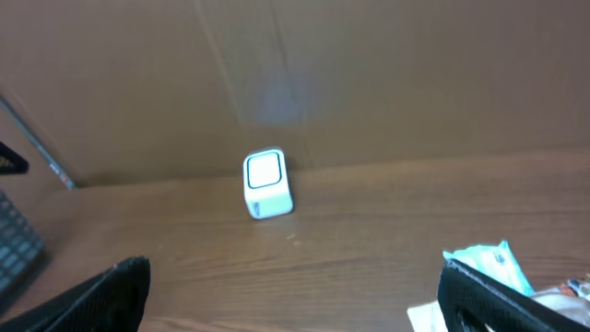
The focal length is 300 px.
<question>How wide is the white box scanner where the fingers would close on it in meters? A rough figure will do. Just the number.</question>
<answer>0.09</answer>
<question>Actual length of the white box scanner, please. Give it in meters. A rough figure will do. Just the number.</question>
<answer>0.15</answer>
<question>what depth is the white box scanner at
Give it in meters. A rough figure will do. Just the number.</question>
<answer>0.60</answer>
